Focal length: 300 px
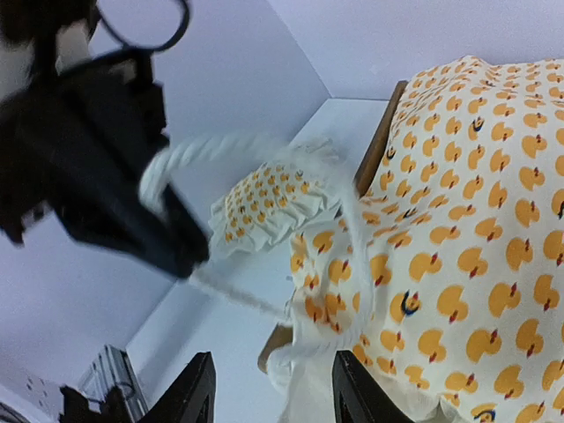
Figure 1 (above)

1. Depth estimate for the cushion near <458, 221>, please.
about 14.3 centimetres
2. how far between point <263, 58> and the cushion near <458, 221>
about 53.0 centimetres
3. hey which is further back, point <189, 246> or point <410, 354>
point <410, 354>
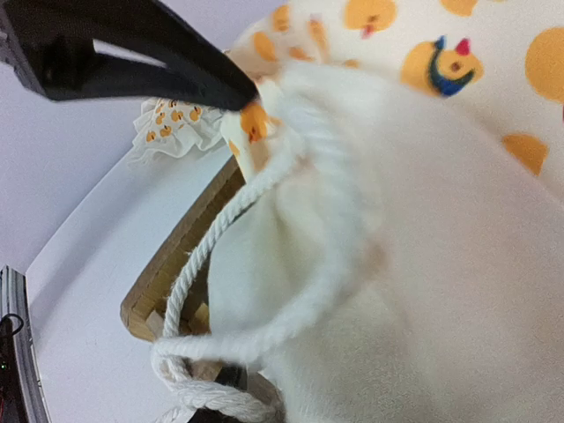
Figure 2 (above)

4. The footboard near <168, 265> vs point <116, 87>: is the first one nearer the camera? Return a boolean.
false
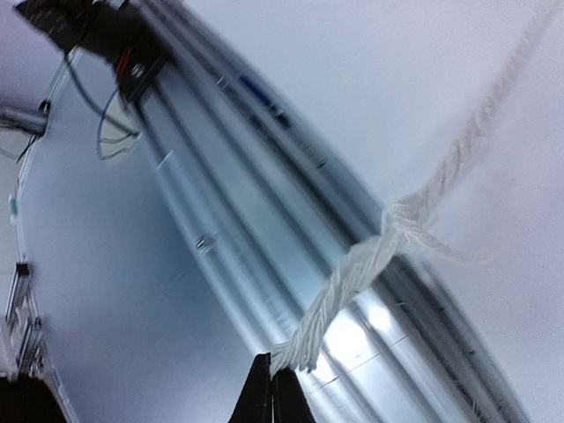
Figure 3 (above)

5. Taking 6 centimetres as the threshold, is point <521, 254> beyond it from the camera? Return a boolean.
true
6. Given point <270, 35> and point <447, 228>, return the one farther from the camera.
point <270, 35>
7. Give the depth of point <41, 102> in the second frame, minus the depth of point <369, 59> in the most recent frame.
13.8 centimetres
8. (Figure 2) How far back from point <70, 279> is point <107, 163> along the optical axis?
about 9.8 centimetres
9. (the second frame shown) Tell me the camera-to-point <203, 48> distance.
about 7.6 centimetres
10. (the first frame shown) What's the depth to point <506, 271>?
about 10.6 centimetres
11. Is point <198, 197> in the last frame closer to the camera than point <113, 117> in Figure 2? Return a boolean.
true
